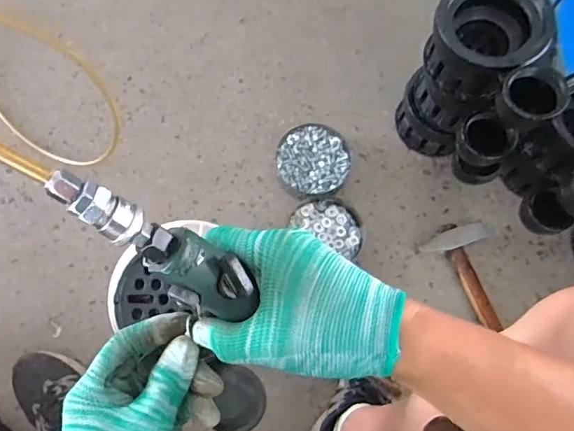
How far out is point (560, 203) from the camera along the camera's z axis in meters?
0.698

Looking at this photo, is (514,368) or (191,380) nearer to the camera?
(514,368)

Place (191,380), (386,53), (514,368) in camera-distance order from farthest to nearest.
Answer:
(386,53)
(191,380)
(514,368)

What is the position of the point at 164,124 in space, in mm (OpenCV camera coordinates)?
(-232, -167, 881)

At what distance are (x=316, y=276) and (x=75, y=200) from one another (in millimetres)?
137

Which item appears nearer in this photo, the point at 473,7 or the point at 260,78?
the point at 473,7

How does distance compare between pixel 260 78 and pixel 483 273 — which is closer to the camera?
pixel 483 273

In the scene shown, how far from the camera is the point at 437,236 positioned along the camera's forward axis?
0.830 m

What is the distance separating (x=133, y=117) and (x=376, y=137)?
0.451m

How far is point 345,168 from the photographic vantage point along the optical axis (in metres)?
0.841

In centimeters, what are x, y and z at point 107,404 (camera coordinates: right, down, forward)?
(-11.3, 11.9, 27.9)

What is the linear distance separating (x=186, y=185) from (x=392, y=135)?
1.263ft

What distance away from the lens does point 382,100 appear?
91.6 cm

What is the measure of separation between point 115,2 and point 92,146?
0.322 m

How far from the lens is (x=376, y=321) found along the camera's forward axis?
264mm

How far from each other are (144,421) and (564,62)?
988mm

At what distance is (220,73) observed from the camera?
3.019 feet

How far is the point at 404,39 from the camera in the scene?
3.179 feet

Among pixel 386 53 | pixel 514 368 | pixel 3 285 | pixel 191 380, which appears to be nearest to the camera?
pixel 514 368

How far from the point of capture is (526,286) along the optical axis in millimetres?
823

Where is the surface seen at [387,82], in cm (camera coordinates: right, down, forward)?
(18.3, -24.7, 93.1)

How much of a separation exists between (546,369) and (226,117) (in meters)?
0.730

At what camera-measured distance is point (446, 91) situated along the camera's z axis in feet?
2.372
